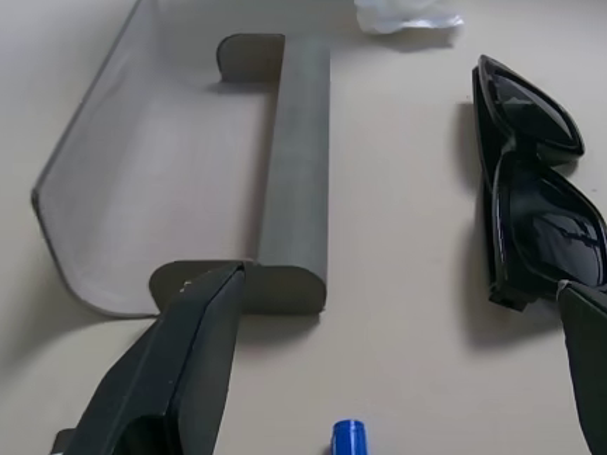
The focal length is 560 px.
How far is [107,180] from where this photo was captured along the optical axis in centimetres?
21.9

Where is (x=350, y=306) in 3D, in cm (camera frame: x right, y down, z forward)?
(1.7, 2.9, 19.8)

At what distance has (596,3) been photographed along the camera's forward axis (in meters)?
0.36

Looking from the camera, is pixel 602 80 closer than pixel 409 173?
No

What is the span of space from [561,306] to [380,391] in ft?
0.24

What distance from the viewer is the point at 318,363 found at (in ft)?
0.60

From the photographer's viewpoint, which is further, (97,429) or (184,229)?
(184,229)

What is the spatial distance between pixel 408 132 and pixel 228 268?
17.3 centimetres

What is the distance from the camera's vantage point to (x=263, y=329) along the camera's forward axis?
19.4cm

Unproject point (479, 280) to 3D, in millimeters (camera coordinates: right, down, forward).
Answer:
(67, 20, 204)

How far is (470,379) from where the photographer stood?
17.4 centimetres

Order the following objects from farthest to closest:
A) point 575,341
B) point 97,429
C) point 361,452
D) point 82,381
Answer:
point 82,381 > point 361,452 > point 575,341 > point 97,429

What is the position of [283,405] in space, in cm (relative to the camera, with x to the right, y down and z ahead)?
(-0.6, 5.6, 17.2)

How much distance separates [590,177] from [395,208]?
0.302 ft

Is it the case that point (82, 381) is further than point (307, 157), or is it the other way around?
point (307, 157)

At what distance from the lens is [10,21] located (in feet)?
1.21

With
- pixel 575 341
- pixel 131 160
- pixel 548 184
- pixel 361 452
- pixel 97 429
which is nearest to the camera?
pixel 97 429

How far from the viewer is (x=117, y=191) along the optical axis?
231 millimetres

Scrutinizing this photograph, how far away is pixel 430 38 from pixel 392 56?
0.106 feet

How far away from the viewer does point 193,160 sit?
26.0 centimetres

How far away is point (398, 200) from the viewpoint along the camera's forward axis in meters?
0.24

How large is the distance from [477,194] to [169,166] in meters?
0.14

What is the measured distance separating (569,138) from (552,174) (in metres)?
0.04
